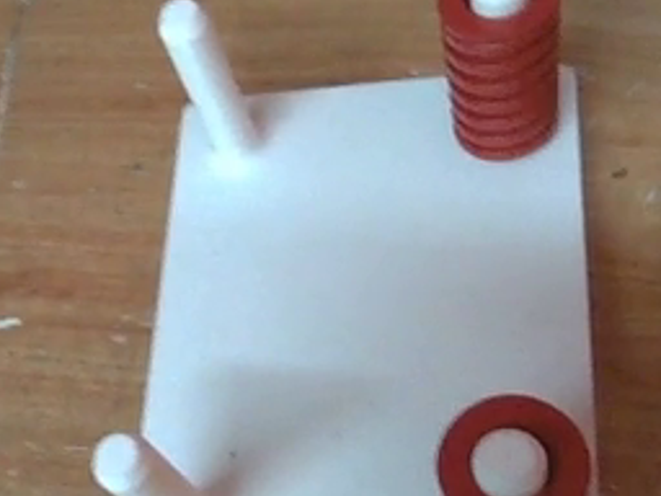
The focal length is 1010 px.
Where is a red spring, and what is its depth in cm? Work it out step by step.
Position in the image: (499, 58)
Endpoints: (445, 55), (559, 55)
Size in pixels = 559 − 445 = 114 px
Real size ≈ 2.9 cm
Distance from the camera = focal length × real size ÷ size in pixels = 1010 × 2.9 ÷ 114 = 25.7 cm
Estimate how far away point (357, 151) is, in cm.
29.9
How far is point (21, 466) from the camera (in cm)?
30.5
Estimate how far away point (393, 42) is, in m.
0.331
